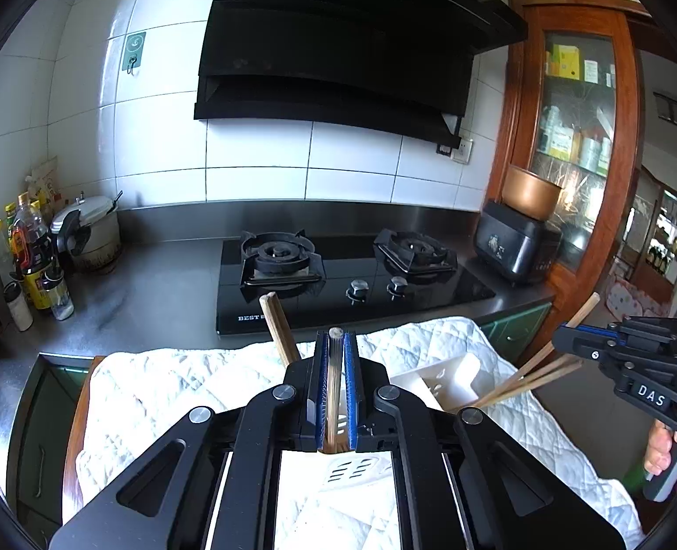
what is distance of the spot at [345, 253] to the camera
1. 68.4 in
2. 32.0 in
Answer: 2. 32.0 in
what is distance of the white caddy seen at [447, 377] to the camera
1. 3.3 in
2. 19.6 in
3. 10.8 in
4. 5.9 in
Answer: 3. 10.8 in
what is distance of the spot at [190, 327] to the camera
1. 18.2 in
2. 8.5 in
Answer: 1. 18.2 in
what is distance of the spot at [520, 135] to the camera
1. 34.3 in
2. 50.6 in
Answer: 1. 34.3 in
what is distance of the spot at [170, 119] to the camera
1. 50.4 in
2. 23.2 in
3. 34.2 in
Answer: 2. 23.2 in
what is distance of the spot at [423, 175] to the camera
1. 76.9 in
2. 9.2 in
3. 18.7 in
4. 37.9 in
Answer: 4. 37.9 in
